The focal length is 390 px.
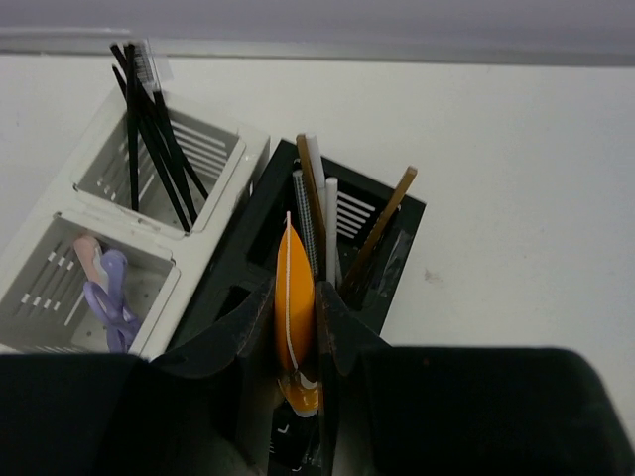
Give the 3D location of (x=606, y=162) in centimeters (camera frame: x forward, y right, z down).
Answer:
(44.7, 34.2, -9.6)

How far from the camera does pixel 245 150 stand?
25.1 centimetres

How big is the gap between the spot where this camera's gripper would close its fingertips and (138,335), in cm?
11.5

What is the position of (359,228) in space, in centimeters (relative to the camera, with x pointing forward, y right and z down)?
(30.8, 3.6, -1.2)

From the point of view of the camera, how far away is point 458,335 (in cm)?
36.5

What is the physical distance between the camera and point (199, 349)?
8.0 centimetres

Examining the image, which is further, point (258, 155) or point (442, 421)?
point (258, 155)

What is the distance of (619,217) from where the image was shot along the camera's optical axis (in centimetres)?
42.6

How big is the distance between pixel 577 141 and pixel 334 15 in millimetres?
318

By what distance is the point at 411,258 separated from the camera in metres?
0.38

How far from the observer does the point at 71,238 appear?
242 mm

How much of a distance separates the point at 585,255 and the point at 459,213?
143mm

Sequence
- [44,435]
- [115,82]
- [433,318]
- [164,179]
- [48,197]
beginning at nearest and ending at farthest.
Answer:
[44,435] < [48,197] < [164,179] < [433,318] < [115,82]

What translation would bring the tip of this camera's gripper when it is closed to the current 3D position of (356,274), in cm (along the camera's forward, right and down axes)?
(13.8, 3.7, 0.5)

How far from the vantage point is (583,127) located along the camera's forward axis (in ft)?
1.50

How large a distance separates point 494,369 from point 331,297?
9.0cm

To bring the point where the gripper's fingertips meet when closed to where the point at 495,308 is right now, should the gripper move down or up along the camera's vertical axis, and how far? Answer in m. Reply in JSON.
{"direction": "down", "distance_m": 0.047}

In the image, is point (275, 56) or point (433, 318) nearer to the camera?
point (433, 318)

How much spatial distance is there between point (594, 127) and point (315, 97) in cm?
33.9

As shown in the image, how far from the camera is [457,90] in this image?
0.45 m

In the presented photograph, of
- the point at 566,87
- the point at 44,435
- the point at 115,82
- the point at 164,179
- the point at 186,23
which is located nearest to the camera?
the point at 44,435

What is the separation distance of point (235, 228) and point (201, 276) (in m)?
0.03

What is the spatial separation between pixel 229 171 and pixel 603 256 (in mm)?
403

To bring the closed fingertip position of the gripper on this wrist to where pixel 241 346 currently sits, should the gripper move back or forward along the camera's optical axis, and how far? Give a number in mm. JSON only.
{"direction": "back", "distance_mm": 66}

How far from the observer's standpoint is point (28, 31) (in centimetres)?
41.0

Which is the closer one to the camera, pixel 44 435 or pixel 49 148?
pixel 44 435

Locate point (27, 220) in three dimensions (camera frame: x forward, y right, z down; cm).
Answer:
(21.9, -16.4, -1.3)
